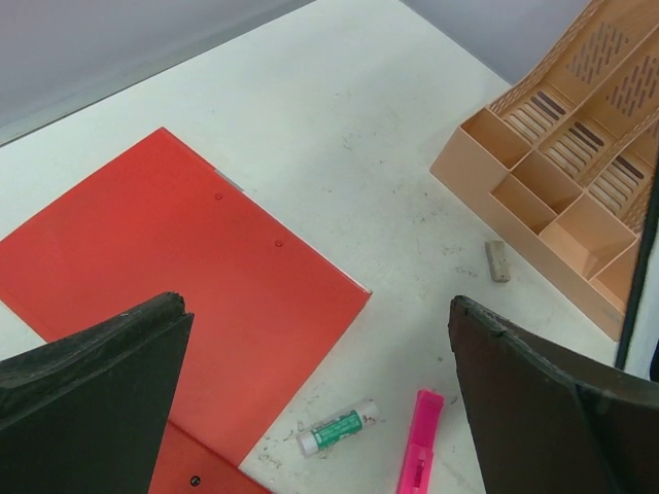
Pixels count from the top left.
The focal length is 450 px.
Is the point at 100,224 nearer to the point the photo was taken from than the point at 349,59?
Yes
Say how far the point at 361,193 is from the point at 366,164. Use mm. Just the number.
51
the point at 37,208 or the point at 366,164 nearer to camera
point at 37,208
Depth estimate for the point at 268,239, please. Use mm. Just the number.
492
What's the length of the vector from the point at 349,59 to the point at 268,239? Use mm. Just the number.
359
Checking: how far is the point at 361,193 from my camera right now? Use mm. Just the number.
571
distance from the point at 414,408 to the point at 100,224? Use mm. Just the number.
376
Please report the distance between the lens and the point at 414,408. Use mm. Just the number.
456
